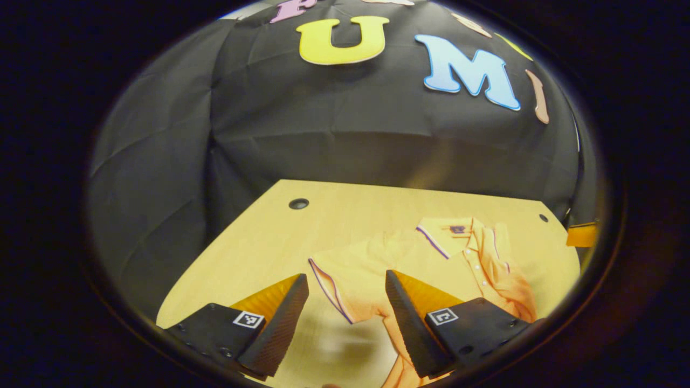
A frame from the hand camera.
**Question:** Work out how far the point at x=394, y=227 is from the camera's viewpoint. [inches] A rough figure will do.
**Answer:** 14 inches

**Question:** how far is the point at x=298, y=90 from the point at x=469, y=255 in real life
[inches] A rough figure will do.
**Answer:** 29 inches

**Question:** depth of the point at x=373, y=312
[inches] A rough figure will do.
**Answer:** 7 inches

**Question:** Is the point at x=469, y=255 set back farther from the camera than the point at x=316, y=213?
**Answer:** nope

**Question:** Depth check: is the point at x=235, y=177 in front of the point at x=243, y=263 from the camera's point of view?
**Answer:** nope

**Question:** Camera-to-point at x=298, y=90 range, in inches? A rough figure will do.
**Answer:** 19 inches

